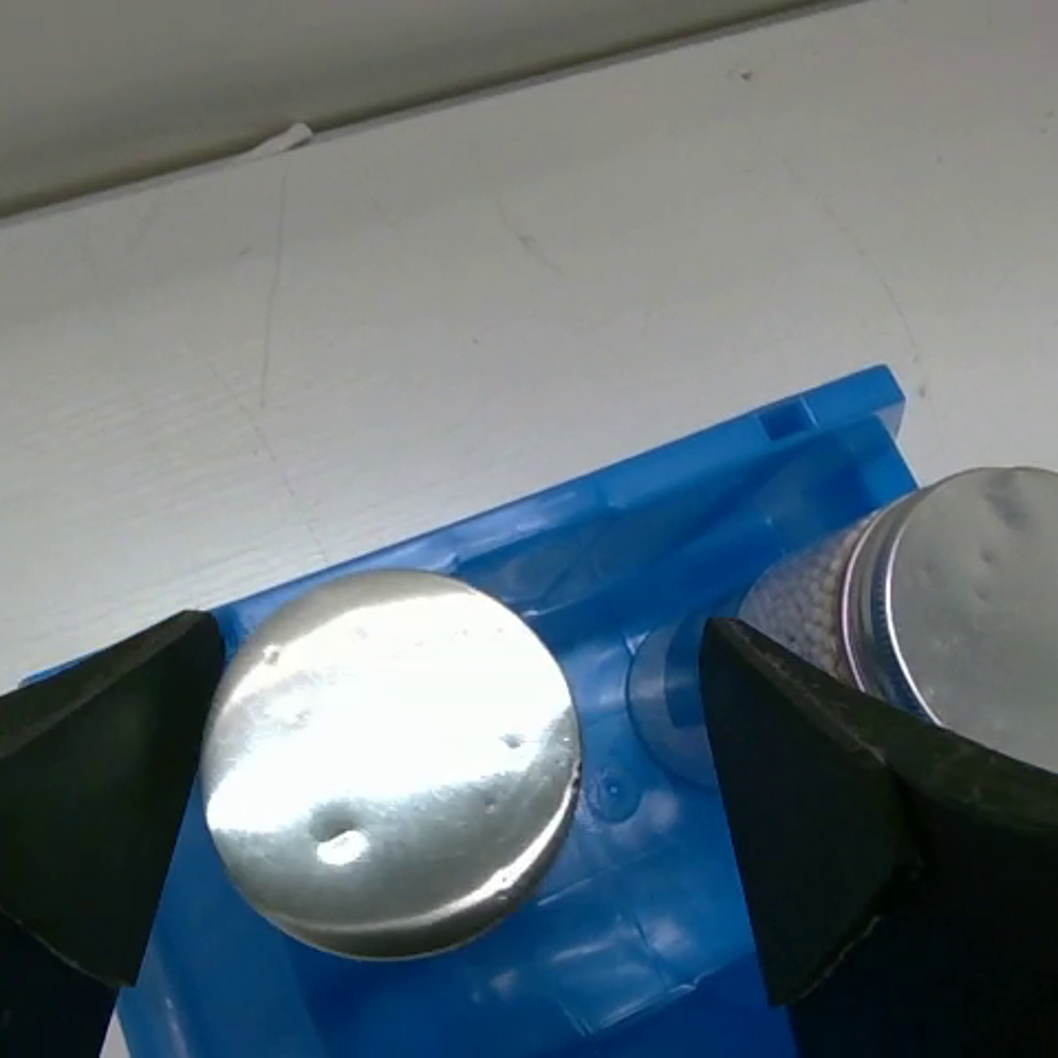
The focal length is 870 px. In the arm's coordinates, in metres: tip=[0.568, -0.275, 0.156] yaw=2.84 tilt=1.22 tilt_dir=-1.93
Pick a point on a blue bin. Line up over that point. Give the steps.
Blue bin: pixel (627, 957)
Where the gripper would land: (454, 634)
Offset right in the image ≈ 0.069 m
Offset up in the image ≈ -0.068 m
Image right, in the arm's axes = (cos(yaw), sin(yaw)) = (cos(2.84), sin(2.84)) = (-0.955, 0.297)
Image up, in the arm's axes = (-sin(yaw), cos(yaw)) = (-0.297, -0.955)
Move = offset right × image right + offset up × image up = 0.069 × (-0.955, 0.297) + (-0.068) × (-0.297, -0.955) = (-0.046, 0.085) m
Target = tip + move = (0.568, -0.275) + (-0.046, 0.085) = (0.522, -0.190) m
Length of the move = √((-0.046)² + 0.085²) = 0.097 m
Lined up already (within 0.02 m)? 0.097 ≥ 0.02, so no
